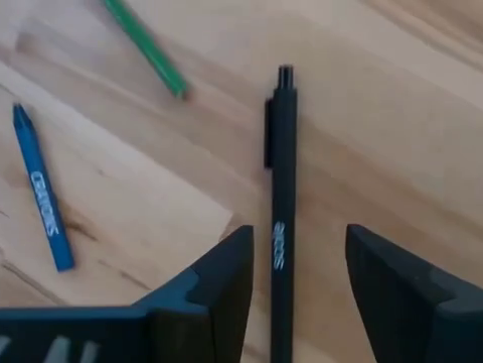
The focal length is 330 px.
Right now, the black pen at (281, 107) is 6 centimetres from the gripper tips.
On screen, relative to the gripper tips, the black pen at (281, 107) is higher.
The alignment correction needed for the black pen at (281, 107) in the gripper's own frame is 1 centimetre to the left and 4 centimetres up.
